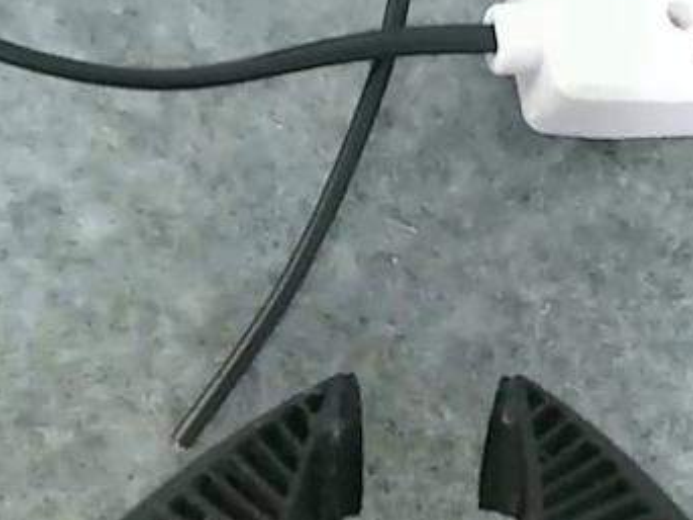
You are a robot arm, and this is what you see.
Operator: When you look at this photo, can you tell me which of the two, point <526, 71> or point <530, 407>, is positioned farther away from the camera that took it?
Robot: Point <526, 71>
Operator: How far into the scene is point <31, 514>, counting from the camera? (in cm)
Robot: ~14.6 centimeters
Operator: At what distance from the camera does point <429, 274> appear? (in cm)
Robot: ~16.1 centimeters
